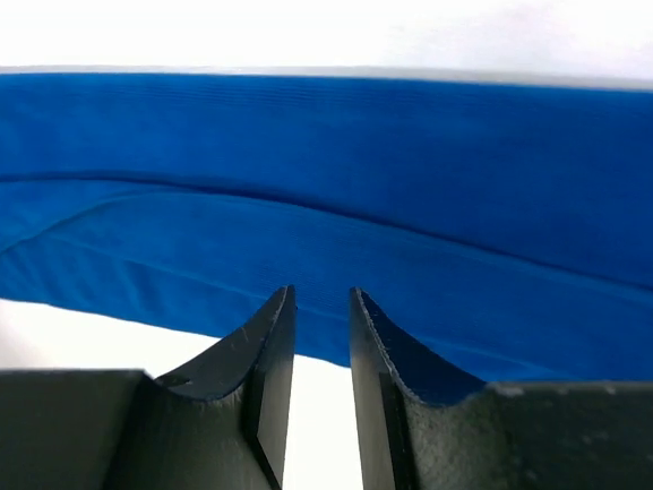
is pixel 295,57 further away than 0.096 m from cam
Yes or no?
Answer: yes
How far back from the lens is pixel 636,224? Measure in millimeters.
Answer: 148 mm
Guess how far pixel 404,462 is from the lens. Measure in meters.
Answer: 0.057 m
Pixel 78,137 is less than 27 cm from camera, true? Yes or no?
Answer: yes
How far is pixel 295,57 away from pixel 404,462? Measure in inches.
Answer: 5.9 in
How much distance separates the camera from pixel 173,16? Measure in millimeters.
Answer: 178 mm
